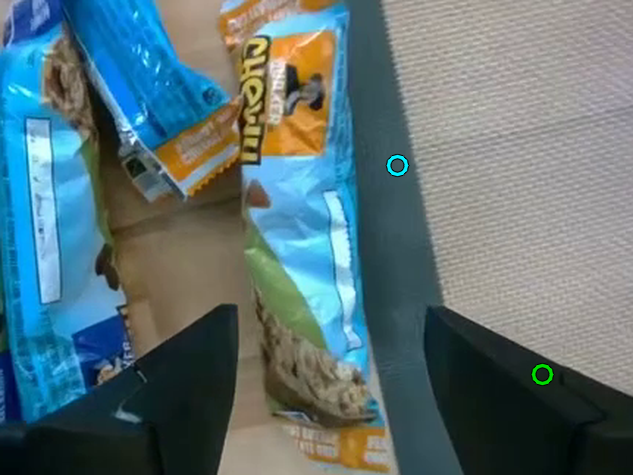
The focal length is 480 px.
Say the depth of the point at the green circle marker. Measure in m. ~0.073 meters
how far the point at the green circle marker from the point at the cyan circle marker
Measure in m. ~0.086 meters
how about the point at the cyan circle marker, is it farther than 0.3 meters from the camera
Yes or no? no
